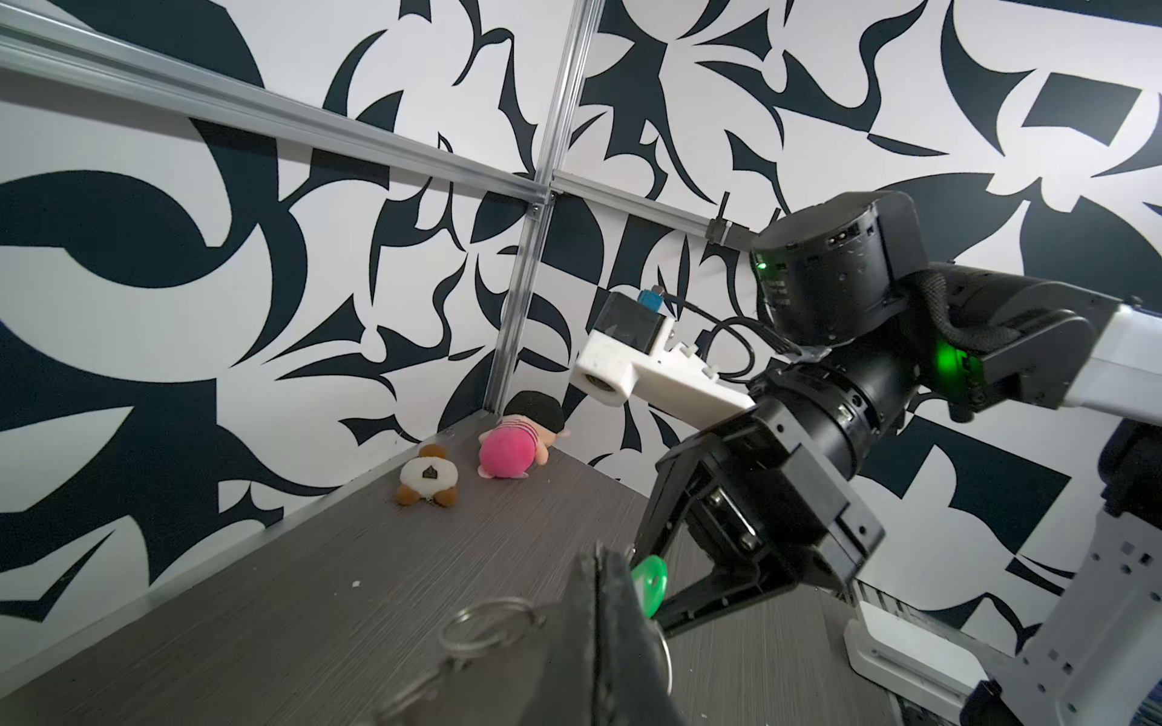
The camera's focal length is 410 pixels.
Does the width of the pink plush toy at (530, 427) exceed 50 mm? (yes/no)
Yes.
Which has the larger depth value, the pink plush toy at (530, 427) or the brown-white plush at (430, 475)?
The pink plush toy, it's more distant.
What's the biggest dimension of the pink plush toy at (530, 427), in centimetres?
Estimated 17 cm.
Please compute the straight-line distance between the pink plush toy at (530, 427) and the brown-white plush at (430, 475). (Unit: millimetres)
Looks like 177 mm.
